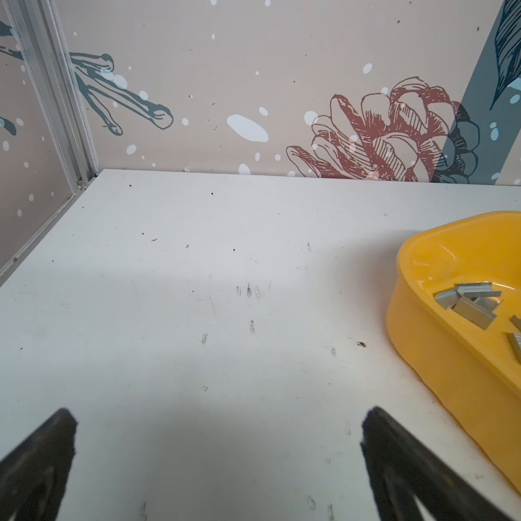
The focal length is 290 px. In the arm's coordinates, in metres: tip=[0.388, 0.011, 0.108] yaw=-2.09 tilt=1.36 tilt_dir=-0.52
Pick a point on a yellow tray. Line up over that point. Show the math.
Yellow tray: pixel (434, 369)
Going straight down, the gripper lands at: (218, 511)
Error right in the picture ~ 0.135 m
Error up in the picture ~ 0.056 m
Picture right, in the arm's axes = (cos(yaw), sin(yaw)) = (cos(-2.09), sin(-2.09)) = (-0.496, -0.868)
Picture up, in the arm's axes = (-sin(yaw), cos(yaw)) = (0.868, -0.496)
Move = error right * picture right + error up * picture up = 0.135 * (-0.496, -0.868) + 0.056 * (0.868, -0.496) = (-0.018, -0.145) m
New position = tip + move = (0.388, 0.011) + (-0.018, -0.145) = (0.370, -0.134) m
Length of the move = sqrt((-0.018)**2 + (-0.145)**2) = 0.146 m
Lined up before the move (within 0.02 m)? 0.146 >= 0.02, so no
